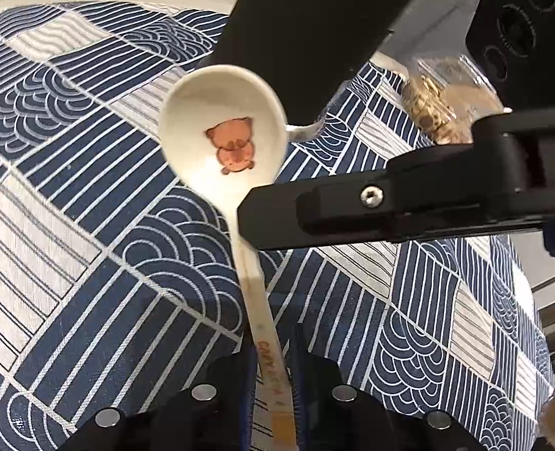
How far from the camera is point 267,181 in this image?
9.3 cm

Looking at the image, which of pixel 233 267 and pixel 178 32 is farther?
pixel 178 32

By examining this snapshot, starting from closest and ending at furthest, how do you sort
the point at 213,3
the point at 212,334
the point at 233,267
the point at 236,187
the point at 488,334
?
the point at 236,187, the point at 212,334, the point at 233,267, the point at 488,334, the point at 213,3

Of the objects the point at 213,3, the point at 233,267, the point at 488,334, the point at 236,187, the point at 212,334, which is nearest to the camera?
the point at 236,187

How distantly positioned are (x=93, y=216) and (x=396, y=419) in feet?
0.487

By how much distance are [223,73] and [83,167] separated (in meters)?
0.107

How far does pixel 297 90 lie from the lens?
196 mm

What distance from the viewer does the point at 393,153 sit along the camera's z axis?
0.958ft

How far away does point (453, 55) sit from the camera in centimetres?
49.1

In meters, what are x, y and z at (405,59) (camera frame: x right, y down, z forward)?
(0.239, -0.318, 0.495)

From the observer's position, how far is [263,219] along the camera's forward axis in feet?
0.291

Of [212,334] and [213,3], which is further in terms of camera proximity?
[213,3]

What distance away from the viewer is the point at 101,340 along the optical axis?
0.108m

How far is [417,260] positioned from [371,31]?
0.567 feet

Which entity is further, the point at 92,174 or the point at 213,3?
the point at 213,3

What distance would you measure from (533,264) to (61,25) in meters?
0.909

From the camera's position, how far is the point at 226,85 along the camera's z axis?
0.275 ft

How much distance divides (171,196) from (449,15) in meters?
0.571

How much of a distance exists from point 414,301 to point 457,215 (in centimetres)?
16.9

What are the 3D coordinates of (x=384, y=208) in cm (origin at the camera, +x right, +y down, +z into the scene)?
(2.5, -0.4, 7.1)

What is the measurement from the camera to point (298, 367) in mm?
91

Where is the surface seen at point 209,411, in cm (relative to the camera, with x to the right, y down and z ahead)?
(-1.8, 4.7, 6.9)

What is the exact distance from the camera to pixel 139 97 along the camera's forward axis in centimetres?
18.5
